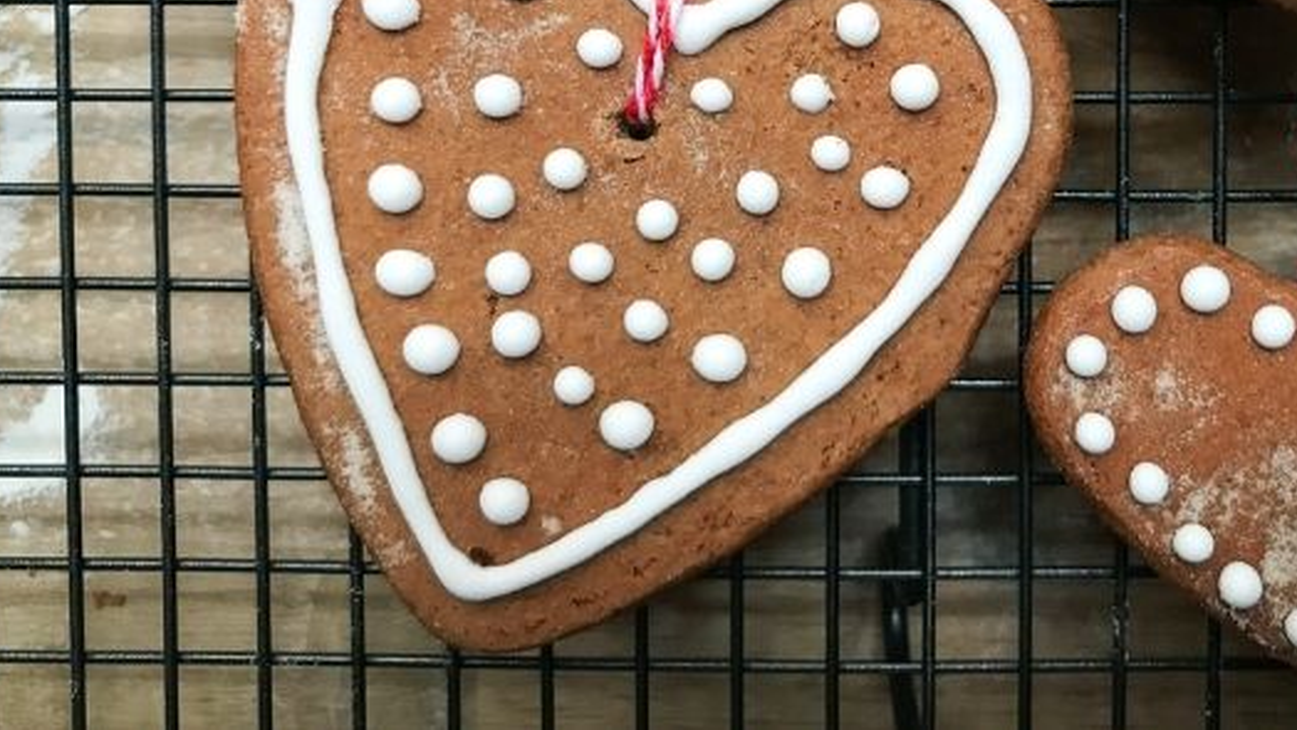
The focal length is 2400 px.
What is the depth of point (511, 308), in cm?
26.0
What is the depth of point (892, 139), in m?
0.260
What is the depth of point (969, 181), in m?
0.260
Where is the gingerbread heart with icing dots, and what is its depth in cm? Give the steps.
Location: (595, 251)
Edge pixels: (238, 95), (988, 303)
Size in the image = √((988 - 238)² + (303 - 95)²) = 778 px
True size ≈ 8.4 cm
Distance from the camera = focal length · true size / size in the image = 2400 · 8.4 / 778 = 25.9 cm
